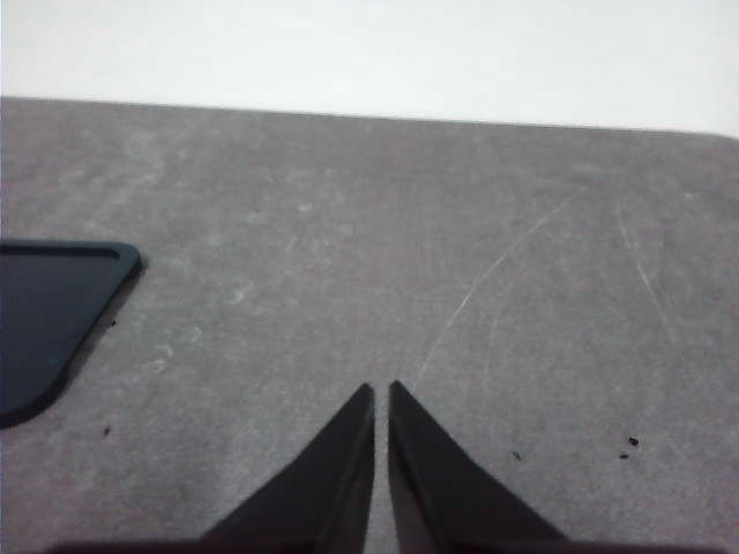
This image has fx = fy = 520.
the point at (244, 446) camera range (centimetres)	25
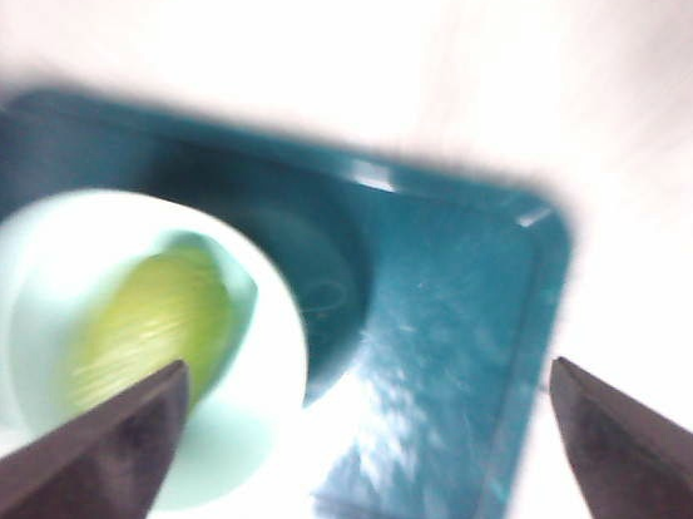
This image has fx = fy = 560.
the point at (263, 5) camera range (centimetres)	23
